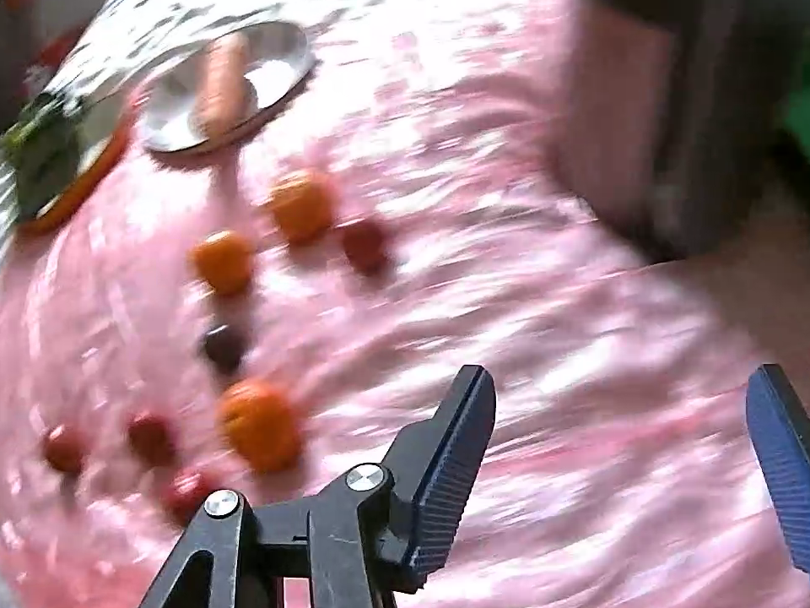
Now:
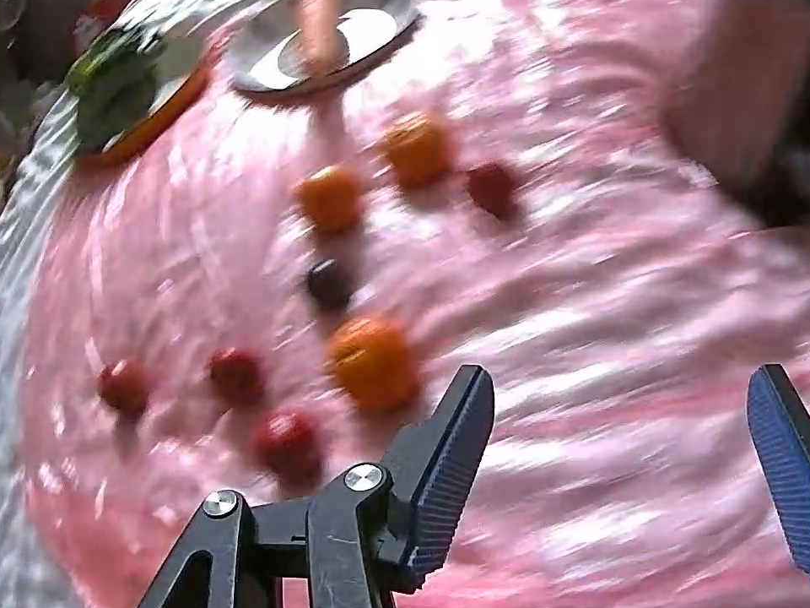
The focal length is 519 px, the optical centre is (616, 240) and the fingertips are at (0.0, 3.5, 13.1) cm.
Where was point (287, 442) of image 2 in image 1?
[193, 500]
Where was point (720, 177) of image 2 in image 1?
[599, 212]
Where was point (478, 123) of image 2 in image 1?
[358, 175]
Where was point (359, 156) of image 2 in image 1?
[252, 216]
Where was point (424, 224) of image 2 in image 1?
[305, 283]
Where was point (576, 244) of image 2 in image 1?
[442, 297]
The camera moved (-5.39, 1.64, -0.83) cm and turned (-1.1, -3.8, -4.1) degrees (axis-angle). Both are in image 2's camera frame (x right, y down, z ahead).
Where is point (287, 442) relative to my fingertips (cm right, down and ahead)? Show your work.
In image 1: (193, 500)
Lens distortion: too large to triangulate
Depth ≈ 18.6 cm
Right of the camera ≈ -14.8 cm
Down from the camera ≈ 9.1 cm
From the fingertips = (right, down, depth) - fingertips = (-14.8, 9.1, 18.6) - (0.0, 3.5, 13.1) = (-14.8, 5.6, 5.5) cm
Would closing now pinch that exact spot? no
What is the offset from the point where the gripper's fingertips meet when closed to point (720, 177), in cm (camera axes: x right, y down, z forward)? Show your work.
In image 1: (599, 212)
Lens distortion: small
With the camera's turn undone = (599, 212) rotated by (1.1, 3.8, 4.1) degrees = (636, 202)
Parallax in x = 636 - 720 = -84 px
Pixels from centre = 636 - 616 = 20 px
Depth = (focal length · move right - pixels from centre · move ahead) / parallax = (519 · (-5.39) - 20 · (-0.83)) / (-84) = (-2797.41 - (-16.6)) / (-84) = -2780.81 / (-84) = 33.1 cm
Right of the camera ≈ 6.8 cm
Down from the camera ≈ -4.1 cm
From the fingertips = (right, down, depth) - fingertips = (6.8, -4.1, 33.1) - (0.0, 3.5, 13.1) = (6.8, -7.6, 20.0) cm
Would closing now pinch that exact spot? no
